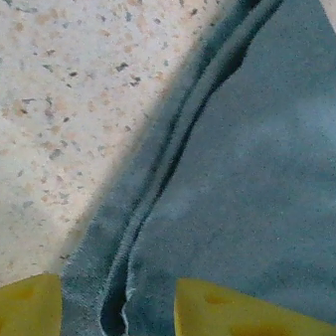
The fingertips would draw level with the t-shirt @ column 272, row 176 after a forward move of 2.8 in.
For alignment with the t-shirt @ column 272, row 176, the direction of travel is right.
